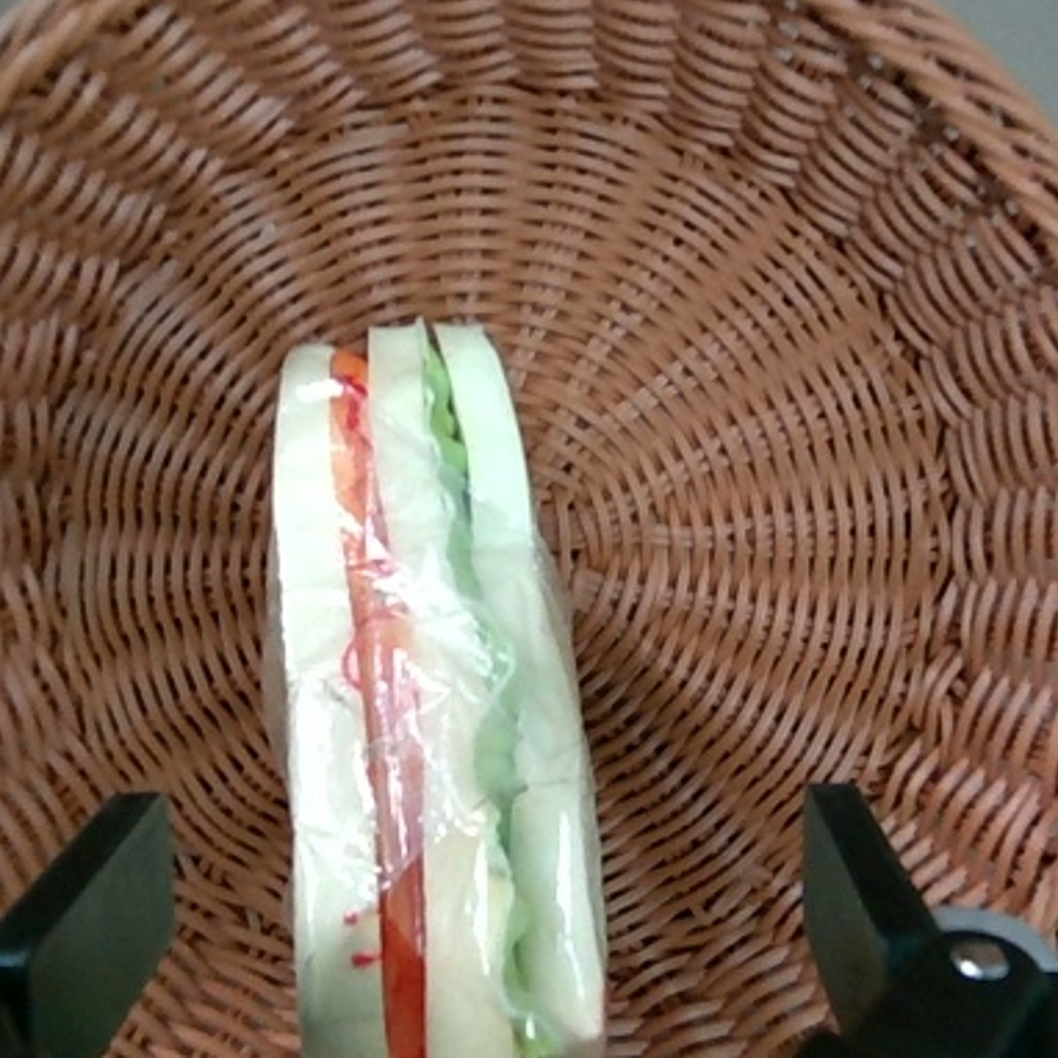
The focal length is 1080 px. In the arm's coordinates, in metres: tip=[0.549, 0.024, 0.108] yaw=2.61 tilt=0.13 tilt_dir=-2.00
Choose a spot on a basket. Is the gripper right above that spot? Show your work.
Basket: at (812, 303)
Where the gripper would land: (486, 724)
Offset right in the image ~ 0.073 m
Offset up in the image ~ 0.073 m
Image right, in the arm's axes = (cos(yaw), sin(yaw)) = (cos(2.61), sin(2.61)) = (-0.862, 0.507)
Image up, in the arm's axes = (-sin(yaw), cos(yaw)) = (-0.507, -0.862)
Move = offset right * image right + offset up * image up = 0.073 * (-0.862, 0.507) + 0.073 * (-0.507, -0.862) = (-0.100, -0.026) m
Goal = tip + move = (0.549, 0.024) + (-0.100, -0.026) = (0.449, -0.002) m
Length of the move = sqrt((-0.100)**2 + (-0.026)**2) = 0.103 m
Lined up (within 0.02 m)? 0.103 >= 0.02, so no
